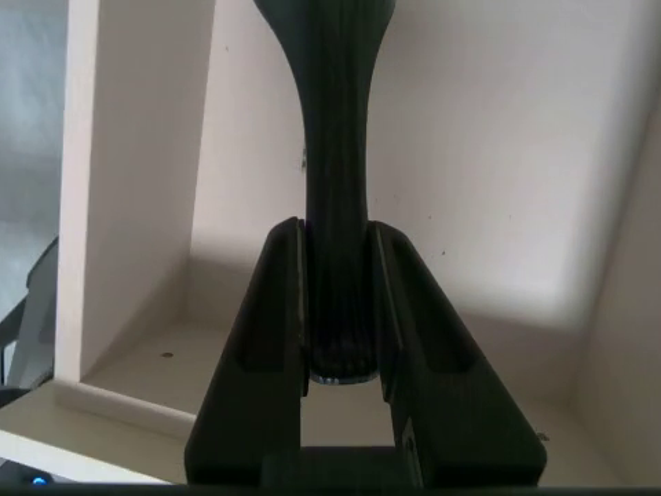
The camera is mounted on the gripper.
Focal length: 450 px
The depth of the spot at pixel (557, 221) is 35.7 cm.
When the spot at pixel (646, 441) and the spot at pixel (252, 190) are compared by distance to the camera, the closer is the spot at pixel (646, 441).
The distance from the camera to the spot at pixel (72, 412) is 27.4 cm.
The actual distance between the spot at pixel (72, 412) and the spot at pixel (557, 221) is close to 37.0 cm.
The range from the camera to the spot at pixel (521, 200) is 35.9 cm.
